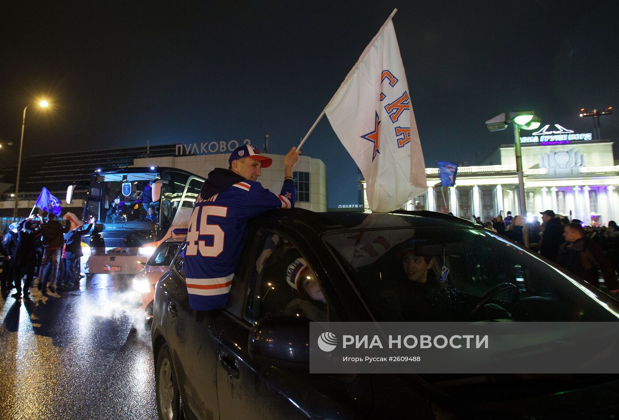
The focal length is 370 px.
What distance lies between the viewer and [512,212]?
56.0 metres

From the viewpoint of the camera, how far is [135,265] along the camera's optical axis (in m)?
10.9

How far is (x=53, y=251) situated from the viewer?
897 cm

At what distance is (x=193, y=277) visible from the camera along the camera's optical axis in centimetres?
217

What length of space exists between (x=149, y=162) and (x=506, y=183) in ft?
171

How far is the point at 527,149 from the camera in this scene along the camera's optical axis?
56.4 meters

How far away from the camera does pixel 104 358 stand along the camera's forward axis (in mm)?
4582

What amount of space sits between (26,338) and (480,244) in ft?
20.9

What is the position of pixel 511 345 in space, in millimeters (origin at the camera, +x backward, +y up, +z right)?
(-1471, -545, 811)

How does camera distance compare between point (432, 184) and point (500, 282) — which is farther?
point (432, 184)

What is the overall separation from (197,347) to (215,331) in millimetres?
238

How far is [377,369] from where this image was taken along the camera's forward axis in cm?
127

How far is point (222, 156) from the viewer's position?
40344mm

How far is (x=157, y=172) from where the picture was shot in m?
12.1

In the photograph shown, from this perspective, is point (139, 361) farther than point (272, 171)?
No

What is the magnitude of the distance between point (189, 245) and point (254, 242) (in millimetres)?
477

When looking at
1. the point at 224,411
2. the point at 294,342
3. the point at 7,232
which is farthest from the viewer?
the point at 7,232

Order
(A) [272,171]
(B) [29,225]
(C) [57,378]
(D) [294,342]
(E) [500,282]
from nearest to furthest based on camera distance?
(D) [294,342]
(E) [500,282]
(C) [57,378]
(B) [29,225]
(A) [272,171]

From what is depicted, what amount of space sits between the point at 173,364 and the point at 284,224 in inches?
54.3

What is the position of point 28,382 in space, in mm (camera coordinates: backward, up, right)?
(-3871, -1824, -2972)

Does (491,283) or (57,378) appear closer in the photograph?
(491,283)

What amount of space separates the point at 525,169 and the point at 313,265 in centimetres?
6453

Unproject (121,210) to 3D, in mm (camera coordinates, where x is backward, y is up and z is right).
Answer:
(-12273, 0, -6308)
